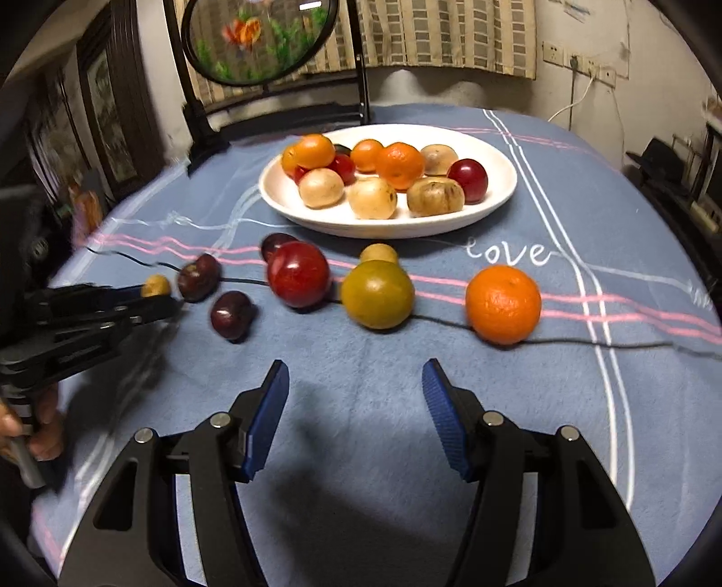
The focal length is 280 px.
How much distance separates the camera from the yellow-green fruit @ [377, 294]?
roughly 5.6 inches
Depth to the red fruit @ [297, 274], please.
roughly 6.1 inches
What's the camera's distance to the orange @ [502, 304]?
roughly 4.9 inches
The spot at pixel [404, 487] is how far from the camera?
roughly 3.9 inches
